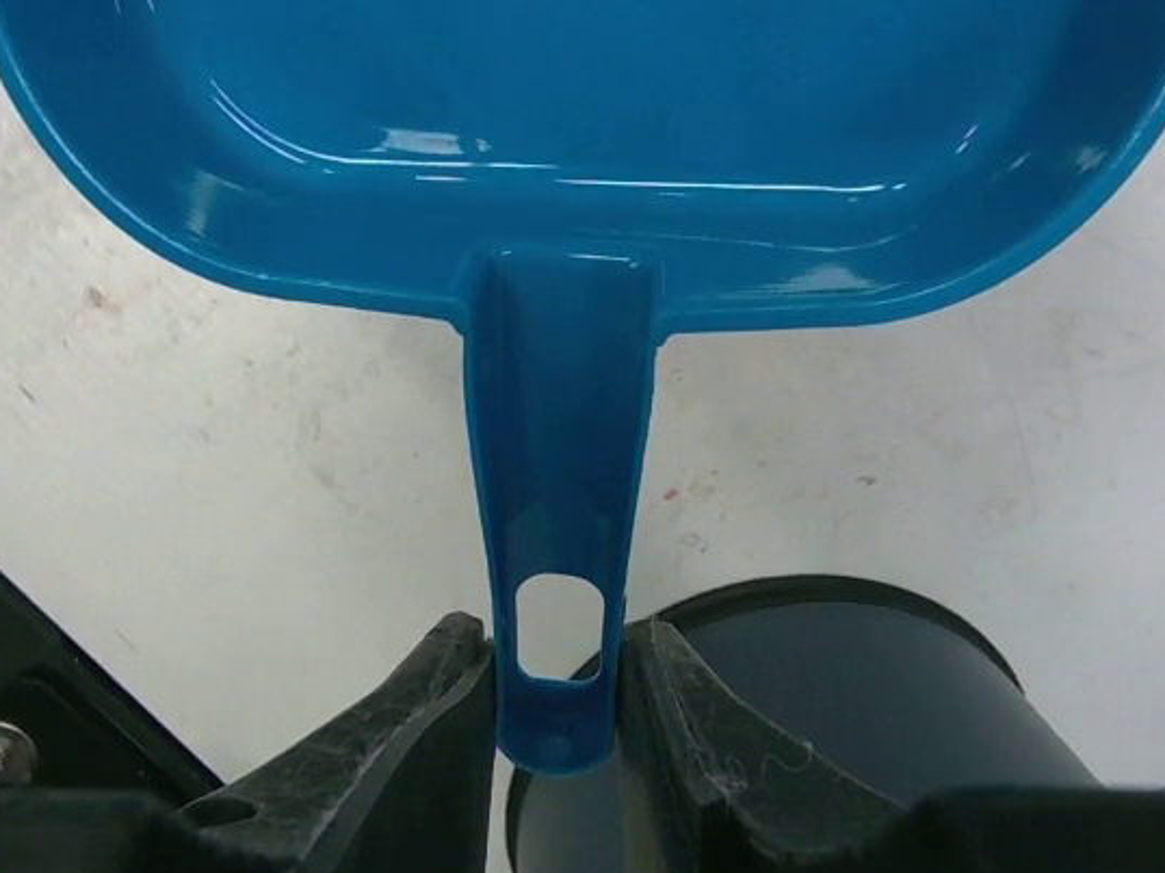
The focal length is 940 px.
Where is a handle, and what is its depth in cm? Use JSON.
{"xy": [557, 334], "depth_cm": 10.5}
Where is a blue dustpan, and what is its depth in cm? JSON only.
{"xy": [577, 174], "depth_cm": 11.1}
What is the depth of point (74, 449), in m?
0.324
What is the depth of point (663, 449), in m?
0.343
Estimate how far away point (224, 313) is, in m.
0.310
